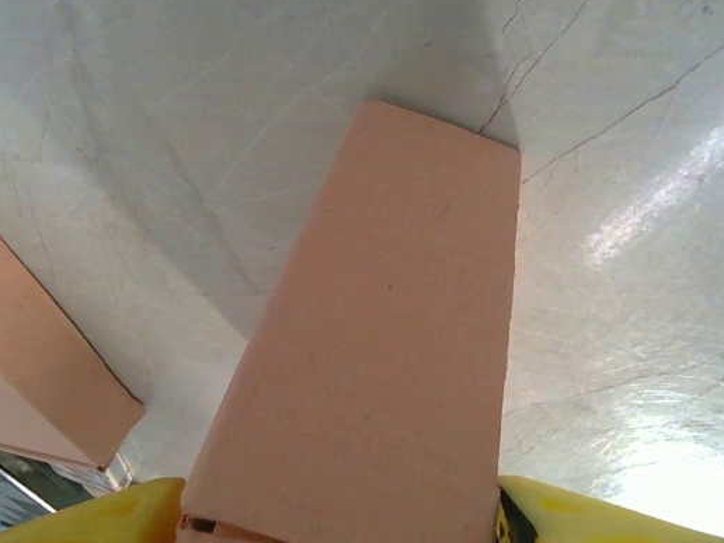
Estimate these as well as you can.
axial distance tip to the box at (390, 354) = 0.8 centimeters
